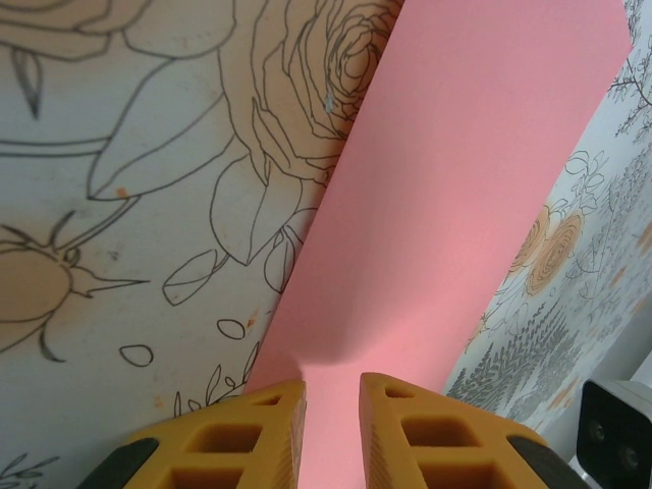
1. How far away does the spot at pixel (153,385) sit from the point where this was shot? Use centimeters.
Around 6.5 cm.
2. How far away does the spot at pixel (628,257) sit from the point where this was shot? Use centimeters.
The camera is 28.2 cm from the spot at pixel (628,257).
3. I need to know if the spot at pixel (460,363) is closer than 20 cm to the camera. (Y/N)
Y
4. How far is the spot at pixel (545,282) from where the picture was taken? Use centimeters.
Depth: 18.1 cm.
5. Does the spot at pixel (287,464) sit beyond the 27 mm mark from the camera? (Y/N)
Y
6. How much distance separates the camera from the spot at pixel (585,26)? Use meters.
It's roughly 0.096 m from the lens.
